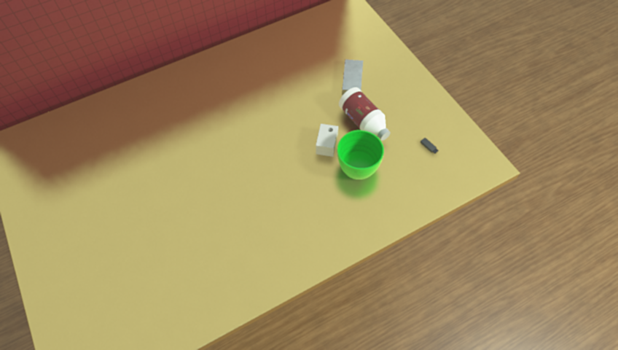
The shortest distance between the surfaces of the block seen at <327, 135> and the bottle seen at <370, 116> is 4.7 centimeters.
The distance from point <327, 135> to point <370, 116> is 11.7 centimeters.
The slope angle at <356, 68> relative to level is 0 deg.
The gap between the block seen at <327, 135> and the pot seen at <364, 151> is 1.4 centimeters.
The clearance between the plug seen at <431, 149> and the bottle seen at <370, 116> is 8.3 centimeters.
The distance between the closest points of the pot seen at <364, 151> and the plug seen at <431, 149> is 12.5 centimeters.
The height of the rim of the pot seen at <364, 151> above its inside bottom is 6.9 centimeters.
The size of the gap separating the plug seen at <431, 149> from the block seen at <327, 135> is 21.1 centimeters.
